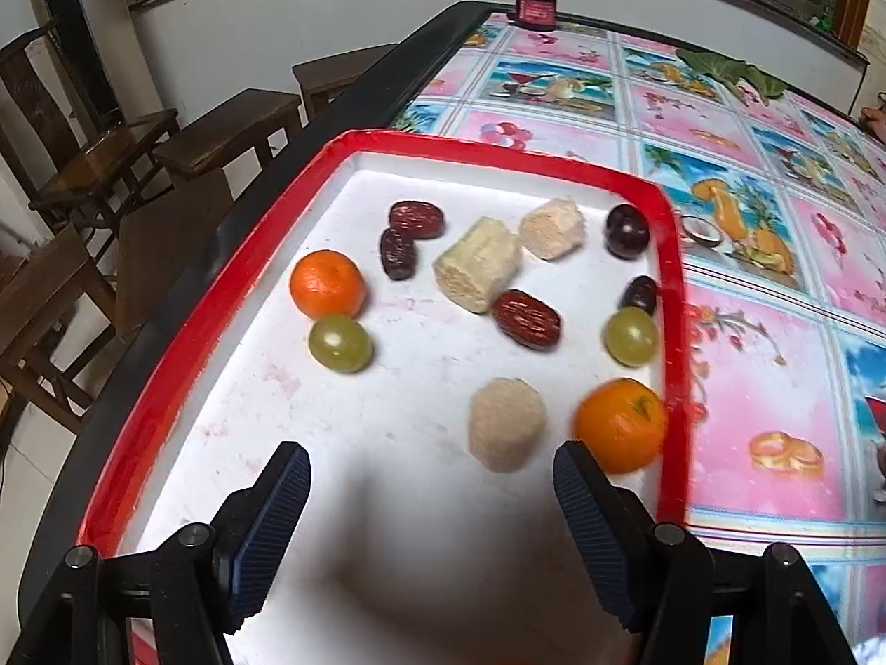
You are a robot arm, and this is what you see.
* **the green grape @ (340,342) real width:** 29 millimetres
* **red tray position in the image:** (171,357)
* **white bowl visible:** No
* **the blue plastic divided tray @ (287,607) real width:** Not visible
